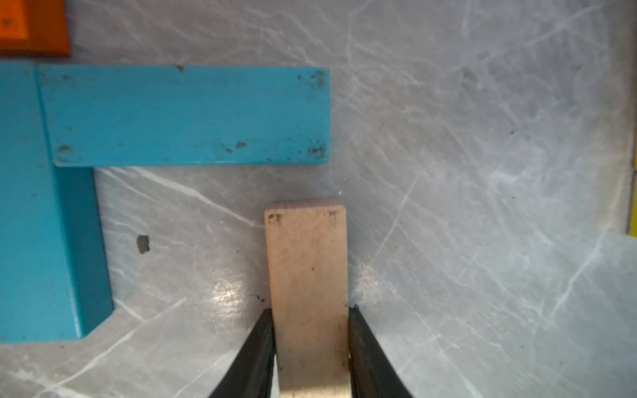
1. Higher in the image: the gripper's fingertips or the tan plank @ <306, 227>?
The tan plank @ <306, 227>
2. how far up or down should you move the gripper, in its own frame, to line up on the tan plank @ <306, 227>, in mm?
Up 42 mm
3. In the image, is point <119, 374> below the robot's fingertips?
Yes
